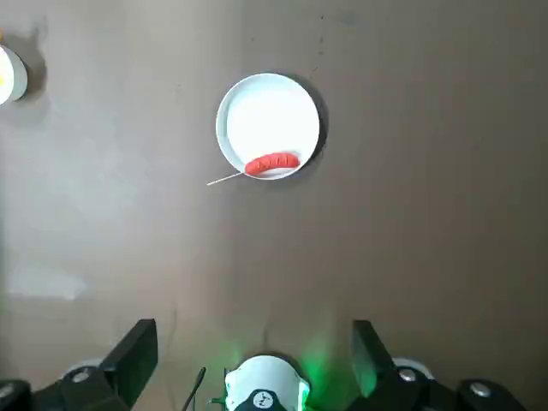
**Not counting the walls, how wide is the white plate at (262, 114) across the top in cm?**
17.4

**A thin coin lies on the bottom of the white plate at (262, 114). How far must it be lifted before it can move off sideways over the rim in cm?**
1.3

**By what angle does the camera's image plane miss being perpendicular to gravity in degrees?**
15

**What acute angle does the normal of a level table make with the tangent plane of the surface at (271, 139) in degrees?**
89

